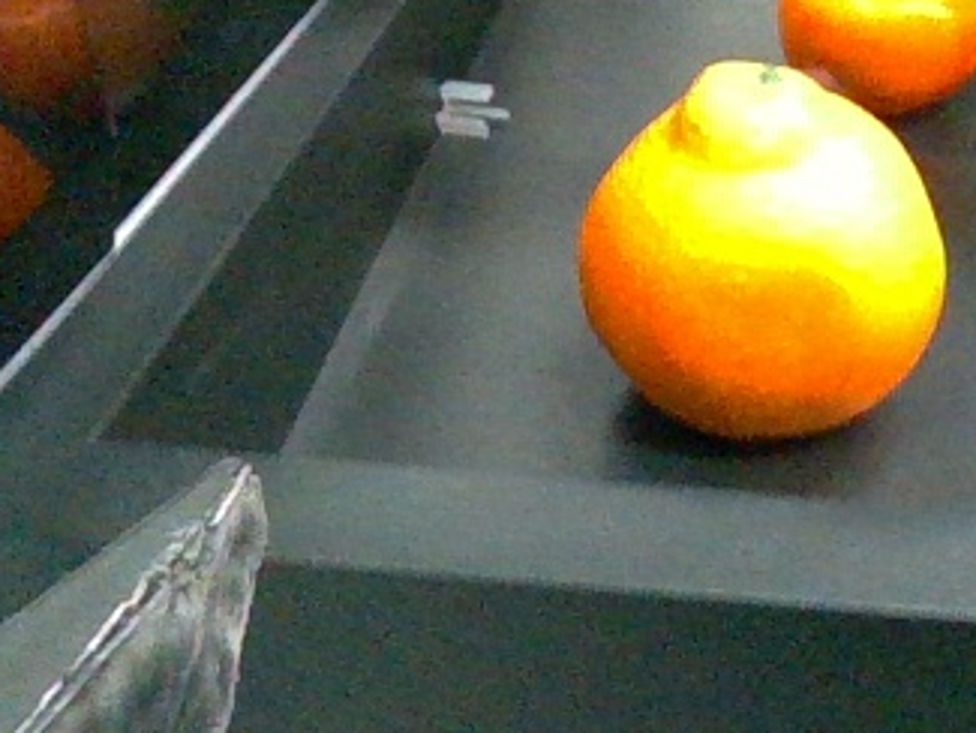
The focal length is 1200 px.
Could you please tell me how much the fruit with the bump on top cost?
I'm sorry, but the photo can't tell me what the fruit cost.
Estimate the large orange @ (764,250)'s real width, not how big it looks in the image. A rough figure will do.
~88 millimeters
how far the thing @ (548,100) from the large orange @ (764,250)
A rough figure will do.
~262 millimeters
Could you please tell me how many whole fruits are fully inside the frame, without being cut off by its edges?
There is one whole fruit fully inside the frame.
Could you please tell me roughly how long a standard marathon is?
About 42.2 kilometres
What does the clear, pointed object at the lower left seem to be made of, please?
Clear plastic, or something similar
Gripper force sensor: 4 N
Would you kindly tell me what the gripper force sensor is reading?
4 N
Which of the thing @ (548,100) and the large orange @ (764,250) is at the front, depth-wise?
the large orange
